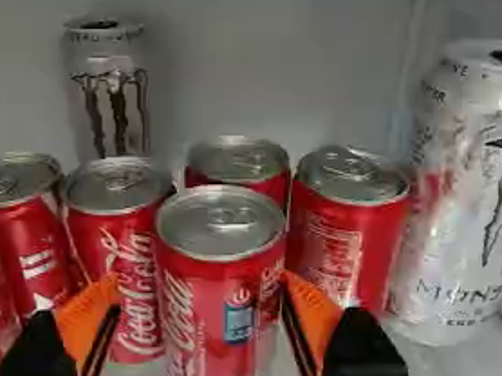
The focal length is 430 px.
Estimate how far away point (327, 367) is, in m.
0.13
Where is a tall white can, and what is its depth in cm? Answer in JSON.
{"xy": [490, 187], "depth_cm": 18.9}
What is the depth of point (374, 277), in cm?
21.4
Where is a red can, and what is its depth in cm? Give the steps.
Pixel: (219, 331)
Edge pixels: (163, 300), (277, 300)
Size in the image = 277 - 163 = 114 px
True size ≈ 4.7 cm
Depth = focal length * true size / size in the image = 430 * 4.7 / 114 = 17.7 cm
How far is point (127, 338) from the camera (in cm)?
22.3
